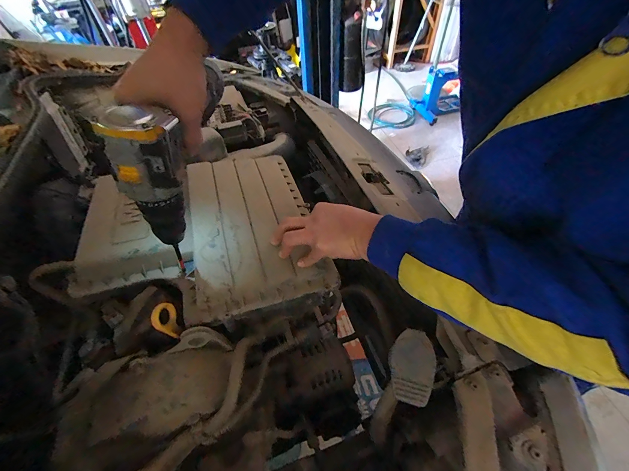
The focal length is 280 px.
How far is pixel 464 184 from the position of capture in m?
0.28

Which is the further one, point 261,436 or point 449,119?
point 449,119

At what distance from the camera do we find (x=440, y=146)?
2.23 meters

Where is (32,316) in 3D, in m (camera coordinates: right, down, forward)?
(-0.548, 0.158, 0.541)

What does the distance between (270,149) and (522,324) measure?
63.9 cm

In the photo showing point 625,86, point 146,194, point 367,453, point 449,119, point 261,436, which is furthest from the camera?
point 449,119

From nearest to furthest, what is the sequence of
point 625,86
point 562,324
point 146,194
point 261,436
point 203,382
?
1. point 625,86
2. point 562,324
3. point 146,194
4. point 203,382
5. point 261,436

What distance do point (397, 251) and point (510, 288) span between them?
10.5cm

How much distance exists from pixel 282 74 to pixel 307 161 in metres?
1.62

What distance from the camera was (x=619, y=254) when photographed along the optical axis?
175 millimetres

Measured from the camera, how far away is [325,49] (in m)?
1.56

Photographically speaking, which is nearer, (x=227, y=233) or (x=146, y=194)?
(x=146, y=194)

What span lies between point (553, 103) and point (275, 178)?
455mm

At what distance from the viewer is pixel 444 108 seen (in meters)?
2.48

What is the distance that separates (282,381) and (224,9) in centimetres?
54.8

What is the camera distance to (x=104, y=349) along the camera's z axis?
387mm

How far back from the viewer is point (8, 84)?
0.56 meters

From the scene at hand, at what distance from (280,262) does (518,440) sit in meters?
0.34

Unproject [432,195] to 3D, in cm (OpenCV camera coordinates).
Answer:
(27.4, -9.3, 64.7)

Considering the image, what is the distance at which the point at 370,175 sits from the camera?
640 mm

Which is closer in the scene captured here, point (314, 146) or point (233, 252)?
point (233, 252)

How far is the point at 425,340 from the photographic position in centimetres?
38.6

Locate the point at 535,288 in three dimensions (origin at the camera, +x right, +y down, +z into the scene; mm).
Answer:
(165, 40, 207)
